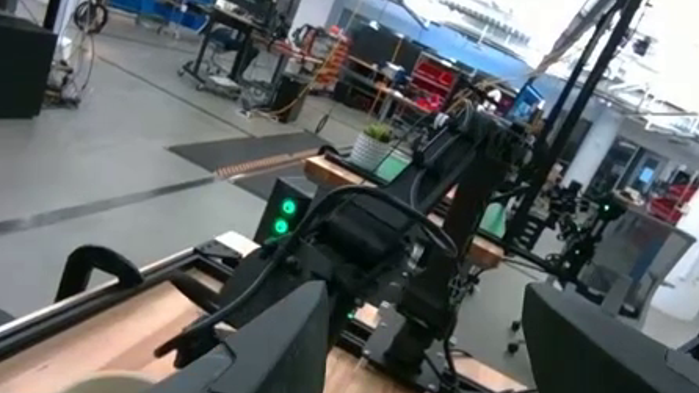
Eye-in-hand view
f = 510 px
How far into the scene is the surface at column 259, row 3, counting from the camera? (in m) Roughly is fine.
5.76
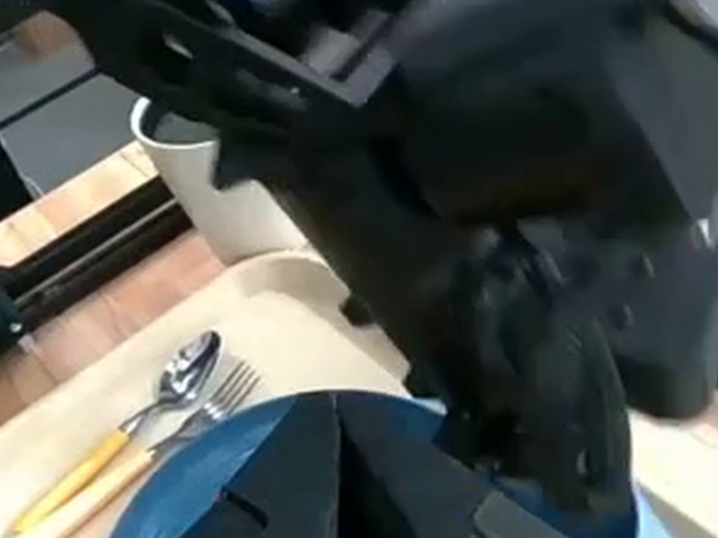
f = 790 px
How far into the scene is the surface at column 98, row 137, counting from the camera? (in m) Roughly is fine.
2.59
